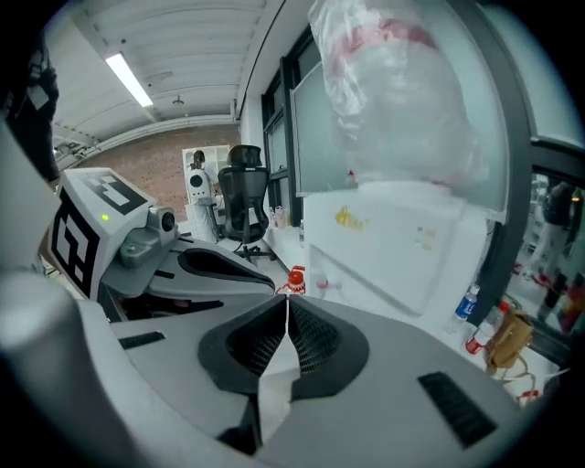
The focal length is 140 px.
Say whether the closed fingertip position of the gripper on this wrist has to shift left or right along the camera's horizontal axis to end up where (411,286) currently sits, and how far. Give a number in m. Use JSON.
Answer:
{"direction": "right", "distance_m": 0.130}

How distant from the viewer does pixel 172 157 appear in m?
2.231

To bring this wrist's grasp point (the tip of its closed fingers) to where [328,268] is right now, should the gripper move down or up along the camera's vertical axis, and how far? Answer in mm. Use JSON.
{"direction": "down", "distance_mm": 34}

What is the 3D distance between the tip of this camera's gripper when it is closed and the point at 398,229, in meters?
0.128

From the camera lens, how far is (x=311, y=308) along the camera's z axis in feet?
0.263

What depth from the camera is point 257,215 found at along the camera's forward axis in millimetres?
1303

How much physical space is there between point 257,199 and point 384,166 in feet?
4.061

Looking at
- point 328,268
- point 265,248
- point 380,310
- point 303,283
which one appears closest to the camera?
point 380,310

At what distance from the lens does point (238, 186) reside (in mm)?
1125

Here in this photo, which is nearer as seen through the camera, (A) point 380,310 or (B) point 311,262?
(A) point 380,310

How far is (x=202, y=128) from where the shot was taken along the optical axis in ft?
7.587

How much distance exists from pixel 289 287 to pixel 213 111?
144.17 inches

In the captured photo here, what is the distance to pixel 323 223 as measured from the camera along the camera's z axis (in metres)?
0.245

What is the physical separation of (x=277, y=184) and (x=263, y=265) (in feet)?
4.675

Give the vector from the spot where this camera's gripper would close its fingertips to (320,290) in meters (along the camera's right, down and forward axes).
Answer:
(0.066, 0.070, 0.161)

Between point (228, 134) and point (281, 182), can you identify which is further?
point (228, 134)

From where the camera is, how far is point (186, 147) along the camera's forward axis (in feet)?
7.545

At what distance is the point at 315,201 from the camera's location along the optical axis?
0.258 m

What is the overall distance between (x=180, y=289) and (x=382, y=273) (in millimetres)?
197

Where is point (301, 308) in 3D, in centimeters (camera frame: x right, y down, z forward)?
(0.6, 5.2, 8.5)

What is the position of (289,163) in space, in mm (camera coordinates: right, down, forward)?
(-24, -746, 1438)

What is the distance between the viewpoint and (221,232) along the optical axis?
1.333 metres

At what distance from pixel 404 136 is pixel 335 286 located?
0.999 feet

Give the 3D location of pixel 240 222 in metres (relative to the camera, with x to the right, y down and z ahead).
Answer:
(-0.479, -0.075, 1.259)

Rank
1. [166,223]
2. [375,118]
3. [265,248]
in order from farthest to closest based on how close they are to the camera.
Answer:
[265,248]
[375,118]
[166,223]

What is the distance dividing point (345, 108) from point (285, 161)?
5.531ft

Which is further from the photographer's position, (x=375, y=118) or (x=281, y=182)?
(x=281, y=182)
